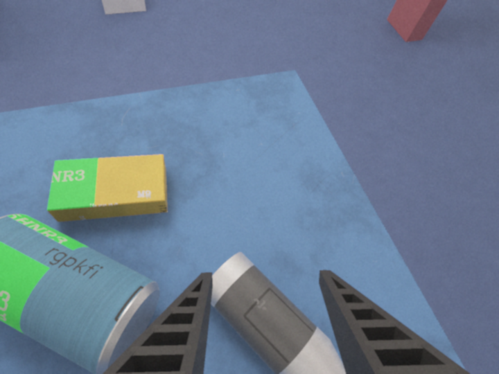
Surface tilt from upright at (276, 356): 42°
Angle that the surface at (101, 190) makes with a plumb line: 90°
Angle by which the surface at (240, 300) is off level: 24°
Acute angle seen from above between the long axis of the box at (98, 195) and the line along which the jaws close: 8°
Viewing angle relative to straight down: 31°
